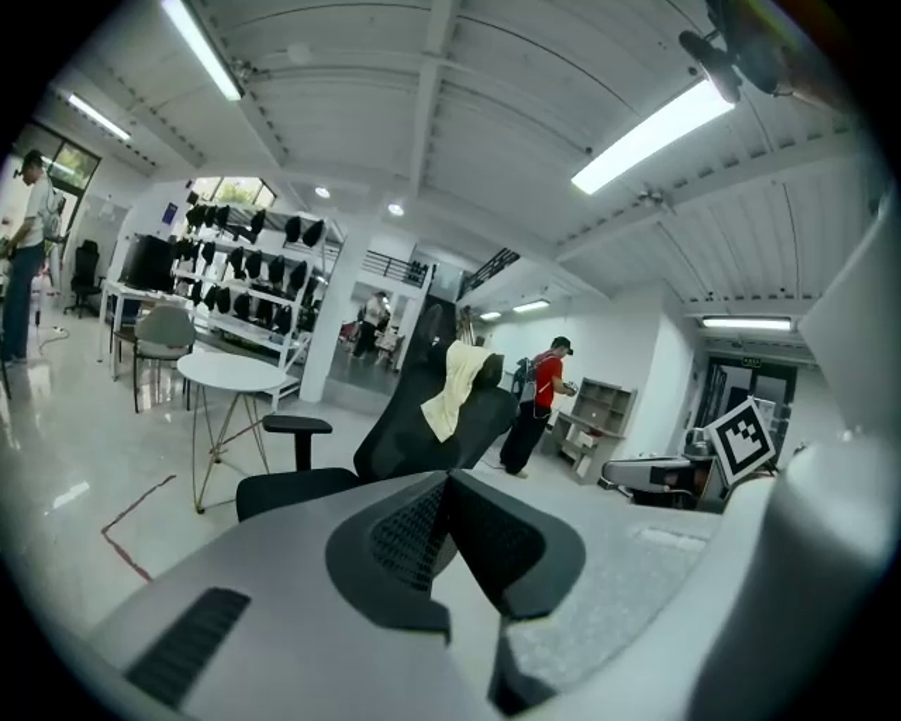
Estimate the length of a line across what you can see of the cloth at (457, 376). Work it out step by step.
True size ≈ 36.9 cm
Opposite edges: (432, 430), (472, 347)
Size in pixels = sqrt((472 - 432)^2 + (430 - 347)^2) = 92 px
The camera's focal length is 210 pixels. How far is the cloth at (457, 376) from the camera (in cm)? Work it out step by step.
Distance from the camera = focal length * true size / size in pixels = 210 * 36.9 / 92 = 84.2 cm
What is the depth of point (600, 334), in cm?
284.7
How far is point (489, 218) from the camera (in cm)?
230.9
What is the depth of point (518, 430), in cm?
204.7
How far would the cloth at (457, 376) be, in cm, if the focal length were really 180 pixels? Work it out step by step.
Distance from the camera = focal length * true size / size in pixels = 180 * 36.9 / 92 = 72.2 cm
